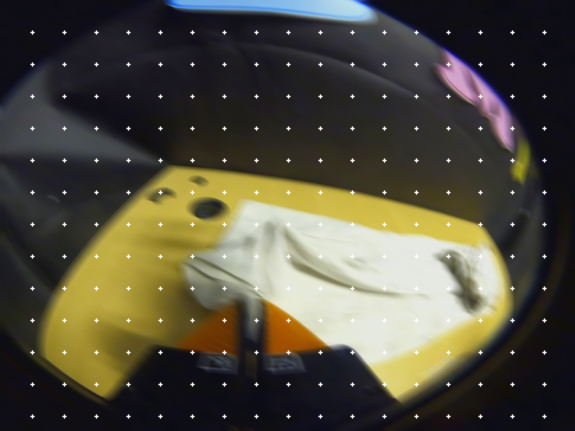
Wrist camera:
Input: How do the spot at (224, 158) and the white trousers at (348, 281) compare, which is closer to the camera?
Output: The white trousers at (348, 281).
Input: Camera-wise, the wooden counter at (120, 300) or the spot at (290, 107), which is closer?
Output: The wooden counter at (120, 300).
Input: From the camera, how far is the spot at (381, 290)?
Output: About 0.197 m.
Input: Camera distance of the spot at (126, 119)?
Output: About 0.211 m.
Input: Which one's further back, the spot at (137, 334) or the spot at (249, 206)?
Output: The spot at (249, 206).
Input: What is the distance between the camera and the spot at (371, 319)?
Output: About 0.167 m.
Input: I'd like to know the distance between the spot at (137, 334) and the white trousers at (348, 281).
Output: About 0.233 m.
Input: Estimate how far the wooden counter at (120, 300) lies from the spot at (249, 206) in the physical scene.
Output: About 0.236 m.
